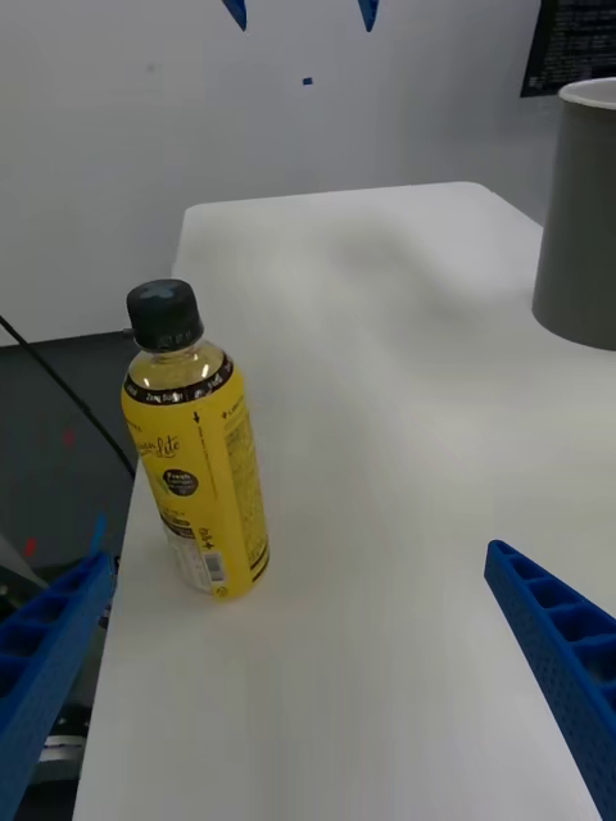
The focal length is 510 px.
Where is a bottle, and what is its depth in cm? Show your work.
Pixel: (194, 443)
Edges: (136, 450), (251, 429)
Size in pixels = sqrt((251 - 136)^2 + (450 - 429)^2) = 117 px
True size: about 5.9 cm
Distance from the camera = focal length * true size / size in pixels = 510 * 5.9 / 117 = 25.7 cm
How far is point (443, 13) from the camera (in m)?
1.527
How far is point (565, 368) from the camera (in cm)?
51.6
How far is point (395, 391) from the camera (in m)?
0.503
